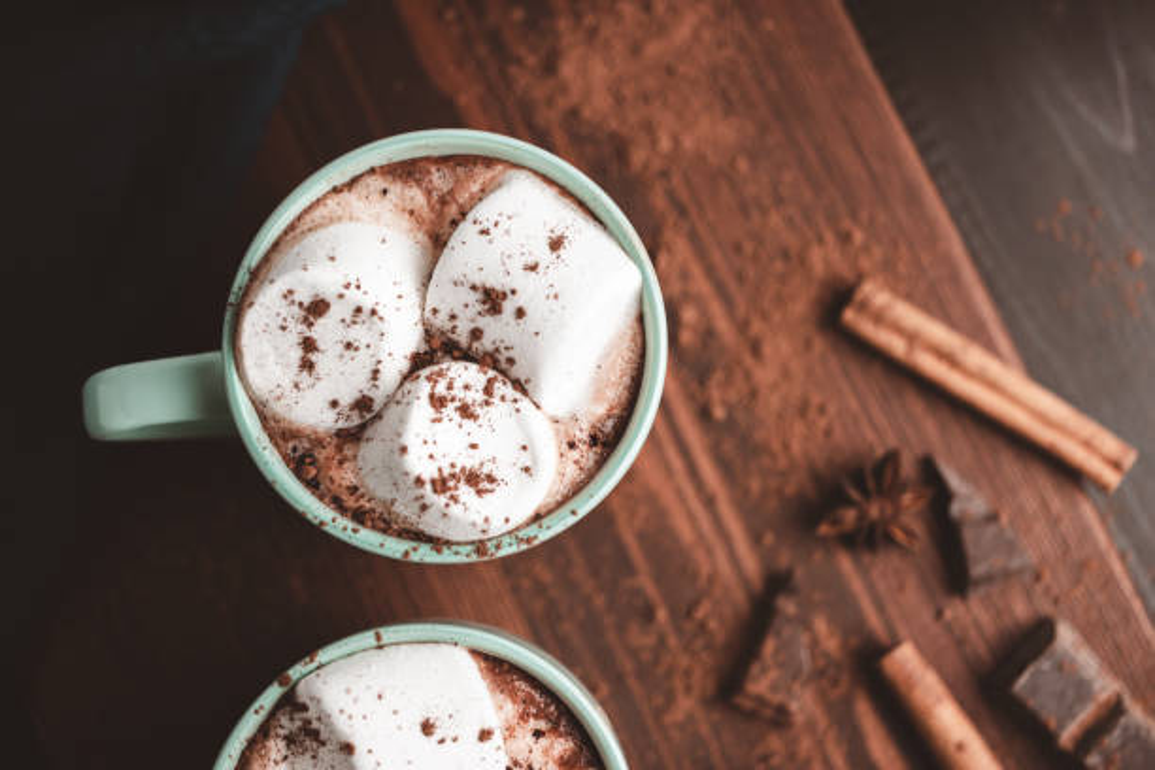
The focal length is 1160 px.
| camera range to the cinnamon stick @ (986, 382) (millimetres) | 296 |
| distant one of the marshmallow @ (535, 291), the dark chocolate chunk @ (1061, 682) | dark chocolate chunk |
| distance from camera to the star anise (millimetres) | 287 |
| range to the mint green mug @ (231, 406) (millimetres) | 216 |
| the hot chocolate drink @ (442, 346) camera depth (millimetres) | 219 |
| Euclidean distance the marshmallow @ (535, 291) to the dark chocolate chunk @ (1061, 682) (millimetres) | 175 |
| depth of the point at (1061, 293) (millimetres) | 312 |
